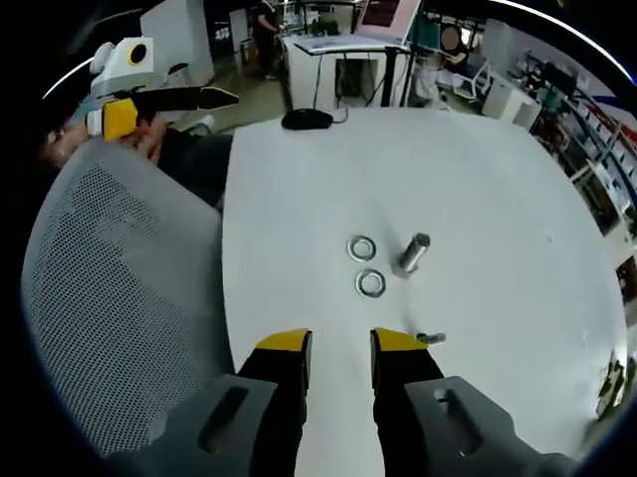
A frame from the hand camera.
Q: Where along the depth axis is the upright stud near (413, 253), counting from the camera (centimeters)? A rough figure will do.
A: Estimated at 20 cm.
Q: Where along the depth axis is point (304, 233), counting from the camera (centimeters)? A rough figure will do.
A: Estimated at 27 cm.
Q: Where along the depth axis is point (464, 154), counting from the camera (centimeters)? A rough figure will do.
A: Estimated at 38 cm.
